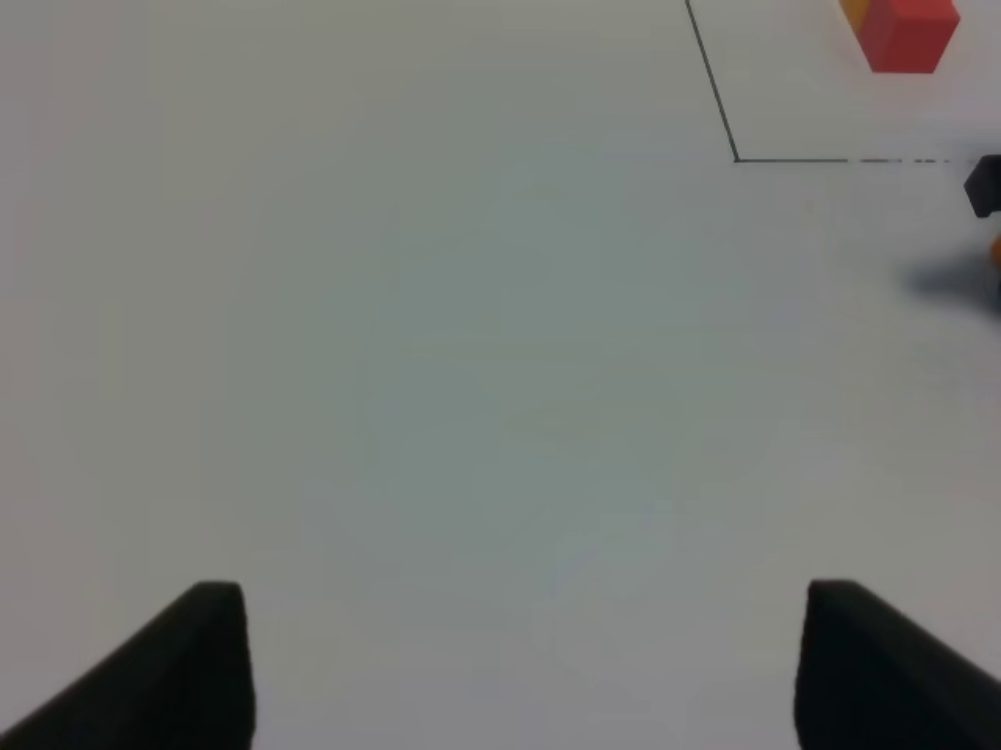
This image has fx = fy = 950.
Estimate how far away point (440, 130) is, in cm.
53.9
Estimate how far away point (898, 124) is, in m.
0.577
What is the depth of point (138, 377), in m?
0.413
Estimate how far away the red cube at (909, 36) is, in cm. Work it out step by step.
Actual size ≈ 5.6 cm
Edge pixels: (859, 36), (950, 36)
Apparent size = 950 − 859 = 91 px
Distance = focal length × actual size / apparent size = 950 × 5.6 / 91 = 58.5 cm
